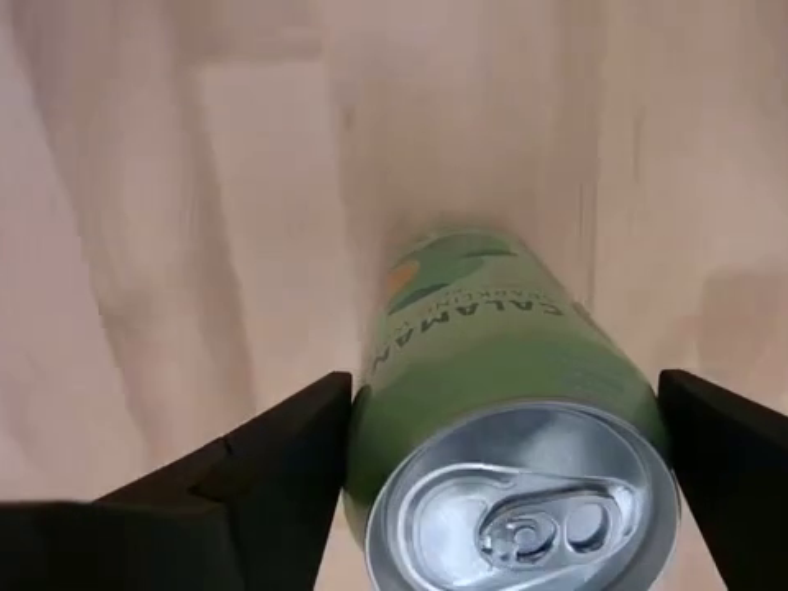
gripper-frame vertical shift to the lid seen at (514, 509) ... 0.008m down
